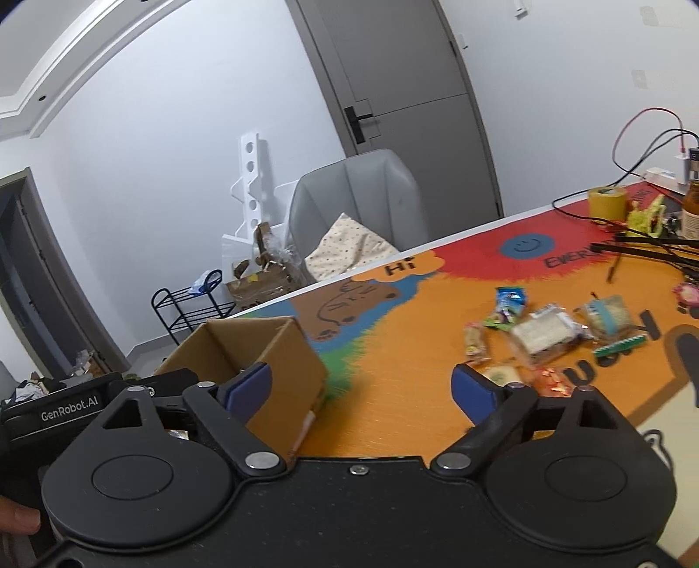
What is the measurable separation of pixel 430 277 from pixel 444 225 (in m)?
1.712

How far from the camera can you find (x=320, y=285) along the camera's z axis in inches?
24.76

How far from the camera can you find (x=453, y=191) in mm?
2006

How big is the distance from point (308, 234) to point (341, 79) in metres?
1.186

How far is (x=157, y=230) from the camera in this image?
2.039 meters

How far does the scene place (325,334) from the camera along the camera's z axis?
1.544ft

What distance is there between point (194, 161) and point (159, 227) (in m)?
0.571

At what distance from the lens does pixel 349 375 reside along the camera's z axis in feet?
1.233

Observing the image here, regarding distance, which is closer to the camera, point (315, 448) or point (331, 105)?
point (315, 448)

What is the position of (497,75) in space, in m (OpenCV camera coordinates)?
(0.714, -1.087, 1.305)

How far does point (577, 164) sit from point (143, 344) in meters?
3.344

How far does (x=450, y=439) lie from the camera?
25.2cm

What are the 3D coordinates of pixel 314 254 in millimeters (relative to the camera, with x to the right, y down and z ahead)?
(-153, -116, 1128)

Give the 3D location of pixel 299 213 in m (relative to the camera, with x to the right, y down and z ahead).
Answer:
(-0.210, -0.267, 1.138)

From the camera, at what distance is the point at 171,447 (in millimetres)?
55

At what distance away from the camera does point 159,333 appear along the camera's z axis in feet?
8.017

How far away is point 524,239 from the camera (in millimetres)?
506

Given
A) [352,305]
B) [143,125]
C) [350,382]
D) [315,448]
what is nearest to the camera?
[315,448]

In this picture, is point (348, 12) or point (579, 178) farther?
point (348, 12)

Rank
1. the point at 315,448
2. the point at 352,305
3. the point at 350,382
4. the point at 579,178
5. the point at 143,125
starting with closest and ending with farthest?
the point at 315,448 → the point at 350,382 → the point at 352,305 → the point at 579,178 → the point at 143,125

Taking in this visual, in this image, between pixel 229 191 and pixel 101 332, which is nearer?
pixel 229 191

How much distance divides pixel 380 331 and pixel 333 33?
194.5cm

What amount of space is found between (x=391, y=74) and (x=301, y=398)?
197.4 centimetres
